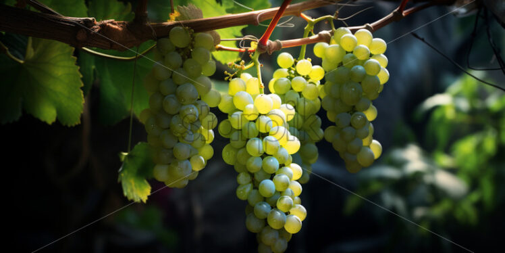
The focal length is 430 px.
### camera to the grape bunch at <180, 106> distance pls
43.8 cm

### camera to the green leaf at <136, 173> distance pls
51.8 cm

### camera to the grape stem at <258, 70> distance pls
47.0 cm

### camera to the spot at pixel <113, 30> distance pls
43.7 cm

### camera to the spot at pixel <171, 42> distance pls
44.5 cm

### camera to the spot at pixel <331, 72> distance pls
48.0 cm

